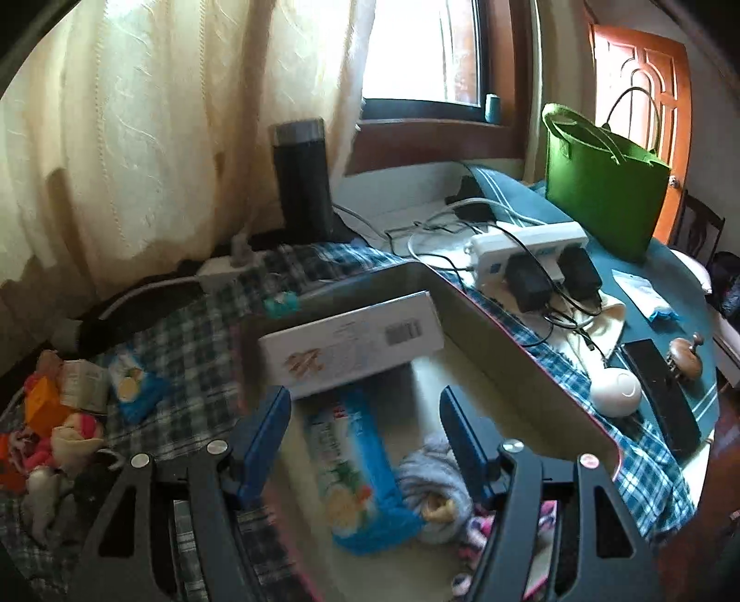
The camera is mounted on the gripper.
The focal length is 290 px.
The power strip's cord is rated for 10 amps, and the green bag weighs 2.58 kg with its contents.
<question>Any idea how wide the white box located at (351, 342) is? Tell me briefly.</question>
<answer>The white box located at (351, 342) measures 4.1 centimeters across.</answer>
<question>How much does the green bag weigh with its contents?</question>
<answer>2.58 kg</answer>
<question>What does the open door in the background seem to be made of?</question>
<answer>It seems to be made of wood.</answer>
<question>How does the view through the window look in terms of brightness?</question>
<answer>It is very bright and mostly washed out to white.</answer>
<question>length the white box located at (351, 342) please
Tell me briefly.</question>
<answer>From one end to the other, the white box located at (351, 342) is roughly 11.4 centimeters.</answer>
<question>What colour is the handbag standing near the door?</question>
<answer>The handbag is green.</answer>
